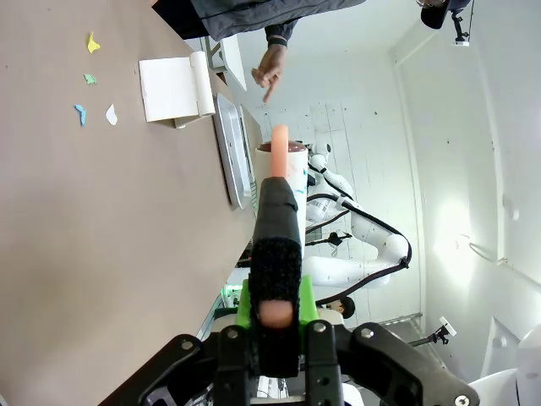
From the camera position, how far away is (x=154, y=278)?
38.5 cm

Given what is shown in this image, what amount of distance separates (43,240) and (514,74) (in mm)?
2647

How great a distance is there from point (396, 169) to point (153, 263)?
431.9 centimetres

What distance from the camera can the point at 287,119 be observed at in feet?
14.349

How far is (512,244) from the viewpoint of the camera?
2.014 m

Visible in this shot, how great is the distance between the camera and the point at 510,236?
2039 mm

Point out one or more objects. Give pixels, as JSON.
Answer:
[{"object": "lint roller", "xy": [283, 181]}]

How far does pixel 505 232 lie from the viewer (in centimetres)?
211.4

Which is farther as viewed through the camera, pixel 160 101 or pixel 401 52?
pixel 401 52

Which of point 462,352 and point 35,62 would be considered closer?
point 35,62

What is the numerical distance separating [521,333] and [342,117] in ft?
11.757

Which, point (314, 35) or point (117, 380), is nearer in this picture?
point (117, 380)

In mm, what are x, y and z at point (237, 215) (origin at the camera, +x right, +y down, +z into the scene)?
(-128, -13, 979)

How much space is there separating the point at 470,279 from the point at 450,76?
84.65 inches

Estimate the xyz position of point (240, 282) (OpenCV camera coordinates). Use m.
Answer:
(-0.138, 0.241, 1.147)

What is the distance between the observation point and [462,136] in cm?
260.4

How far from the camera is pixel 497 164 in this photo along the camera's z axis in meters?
2.103

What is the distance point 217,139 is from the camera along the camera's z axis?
2.815 feet
